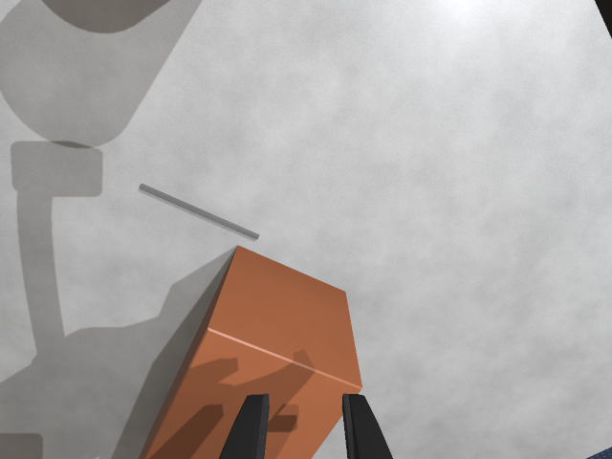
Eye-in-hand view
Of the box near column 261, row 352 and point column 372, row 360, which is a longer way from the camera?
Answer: Point column 372, row 360.
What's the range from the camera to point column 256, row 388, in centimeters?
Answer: 19.5 centimeters.
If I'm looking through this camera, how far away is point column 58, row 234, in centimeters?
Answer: 26.0 centimeters.
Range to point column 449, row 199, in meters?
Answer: 0.251 meters.
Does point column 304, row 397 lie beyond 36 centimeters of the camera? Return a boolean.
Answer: False
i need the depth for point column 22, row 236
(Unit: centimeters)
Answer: 26.1 centimeters.
